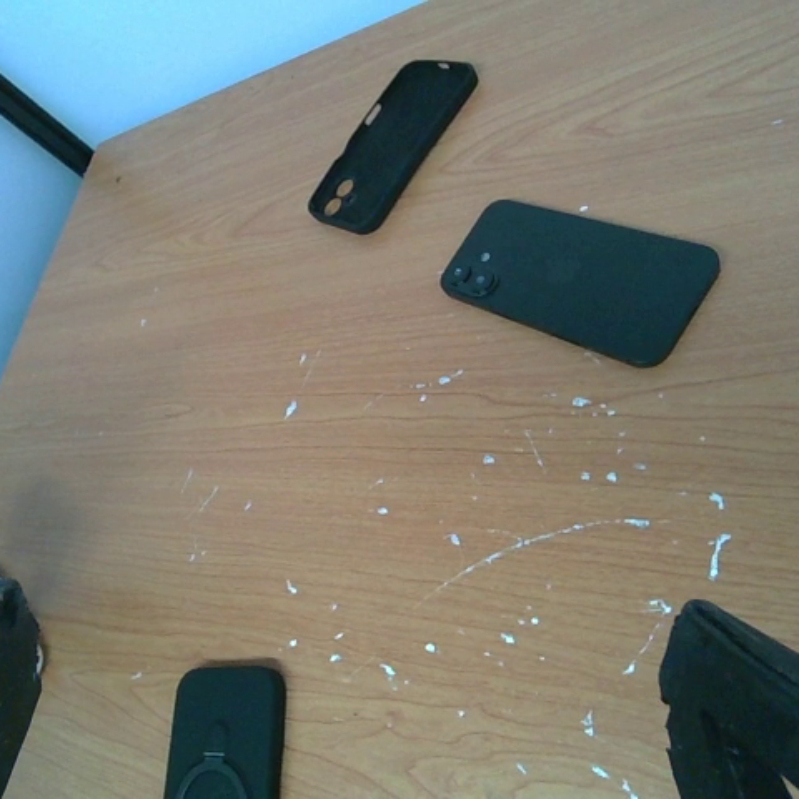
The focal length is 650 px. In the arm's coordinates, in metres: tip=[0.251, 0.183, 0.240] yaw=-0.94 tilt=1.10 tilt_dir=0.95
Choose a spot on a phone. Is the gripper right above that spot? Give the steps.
Phone: pixel (613, 290)
Going straight down, the gripper lands at: (653, 716)
Offset right in the image ≈ 0.026 m, after correcting for the viewing angle (in raw pixels, the point is left of the landing spot)
Offset up in the image ≈ 0.202 m
Image right, in the arm's axes = (cos(yaw), sin(yaw)) = (cos(-0.94), sin(-0.94)) = (0.590, -0.808)
Image up, in the arm's axes = (-sin(yaw), cos(yaw)) = (0.808, 0.590)
Move = offset right × image right + offset up × image up = 0.026 × (0.590, -0.808) + 0.202 × (0.808, 0.590) = (0.179, 0.098) m
New position = tip + move = (0.251, 0.183) + (0.179, 0.098) = (0.430, 0.281) m
Length of the move = √(0.179² + 0.098²) = 0.204 m
Lined up (within 0.02 m)? 0.204 ≥ 0.02, so no
